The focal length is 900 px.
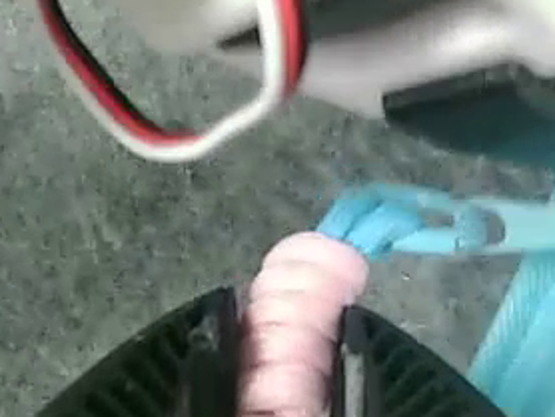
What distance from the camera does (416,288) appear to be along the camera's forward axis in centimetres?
24.1

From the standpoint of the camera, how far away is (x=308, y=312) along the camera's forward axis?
12.6 centimetres

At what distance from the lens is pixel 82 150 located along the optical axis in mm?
234

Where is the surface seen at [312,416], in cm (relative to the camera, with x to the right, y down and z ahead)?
(0.5, 2.8, 12.2)

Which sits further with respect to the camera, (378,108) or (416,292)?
(416,292)

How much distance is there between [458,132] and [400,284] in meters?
0.122

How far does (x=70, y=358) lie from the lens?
22.9 centimetres

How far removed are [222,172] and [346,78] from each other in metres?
0.118

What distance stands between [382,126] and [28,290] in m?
0.101

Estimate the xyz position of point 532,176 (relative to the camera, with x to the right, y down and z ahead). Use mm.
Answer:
(72, -9, 249)

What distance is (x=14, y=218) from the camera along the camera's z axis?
0.758 feet

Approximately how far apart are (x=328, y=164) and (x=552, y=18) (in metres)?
0.145

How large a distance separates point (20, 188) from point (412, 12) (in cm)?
14.8

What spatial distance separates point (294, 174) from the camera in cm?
24.0

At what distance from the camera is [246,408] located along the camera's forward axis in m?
0.121

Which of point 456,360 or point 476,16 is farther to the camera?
point 456,360

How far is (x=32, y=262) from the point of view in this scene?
9.07 inches

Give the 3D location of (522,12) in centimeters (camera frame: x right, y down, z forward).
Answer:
(2.7, -2.2, 9.9)

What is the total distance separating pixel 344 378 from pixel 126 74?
14.0 centimetres

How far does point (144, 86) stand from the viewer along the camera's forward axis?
0.237m
